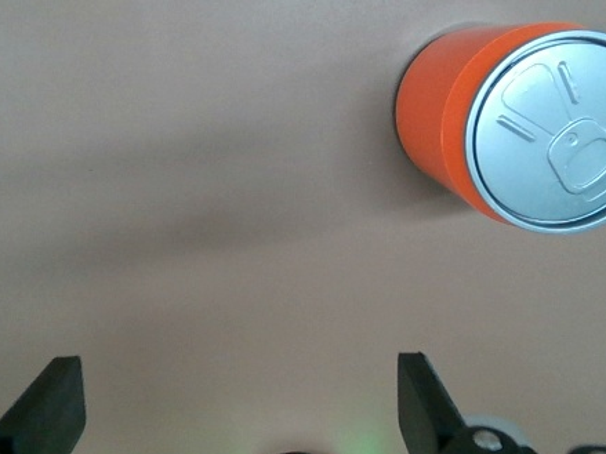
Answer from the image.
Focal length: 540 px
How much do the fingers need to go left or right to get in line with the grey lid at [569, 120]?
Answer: That's 9.7 in right.
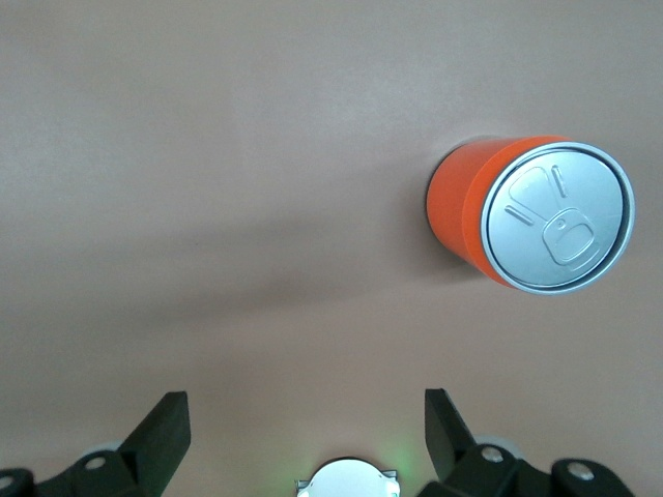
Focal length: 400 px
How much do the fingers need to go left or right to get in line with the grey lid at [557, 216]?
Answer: That's 9.9 in right.
